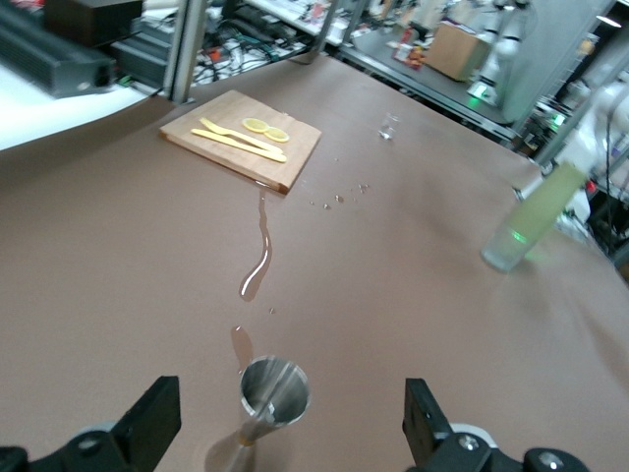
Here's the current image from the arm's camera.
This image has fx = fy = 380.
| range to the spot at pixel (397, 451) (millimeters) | 378 |
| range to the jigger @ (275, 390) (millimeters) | 264 |
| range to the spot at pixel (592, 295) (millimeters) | 863 |
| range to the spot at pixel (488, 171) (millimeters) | 1327 |
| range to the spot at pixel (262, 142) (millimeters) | 746 |
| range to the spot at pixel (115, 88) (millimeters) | 723 |
